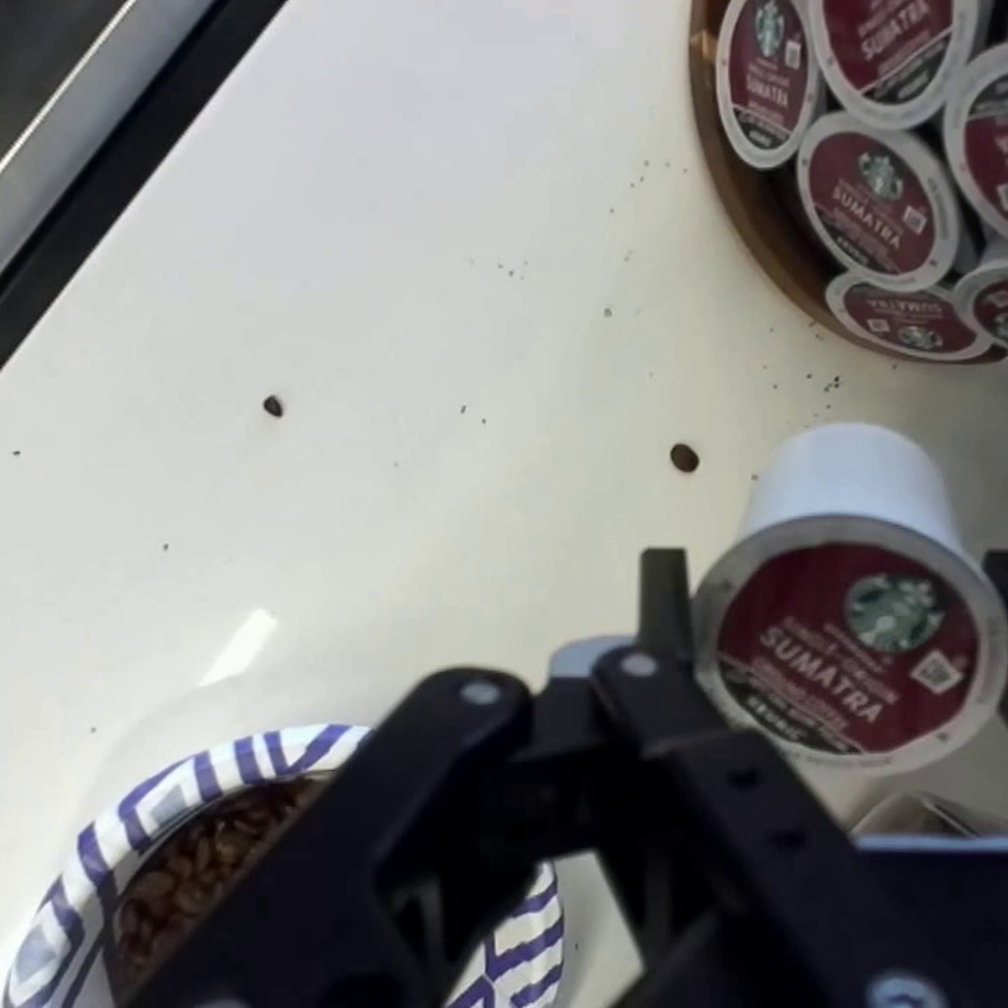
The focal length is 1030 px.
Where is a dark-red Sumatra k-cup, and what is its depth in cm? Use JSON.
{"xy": [877, 191], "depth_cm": 25.0}
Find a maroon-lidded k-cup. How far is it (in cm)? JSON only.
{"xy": [900, 324], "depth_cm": 30.5}
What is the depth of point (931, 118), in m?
0.223
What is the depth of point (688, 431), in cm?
34.5
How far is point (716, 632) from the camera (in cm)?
16.1
